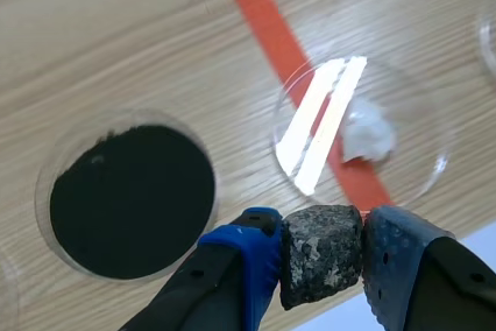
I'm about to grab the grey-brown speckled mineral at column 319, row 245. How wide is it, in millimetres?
26
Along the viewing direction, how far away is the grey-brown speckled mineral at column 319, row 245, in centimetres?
13.7
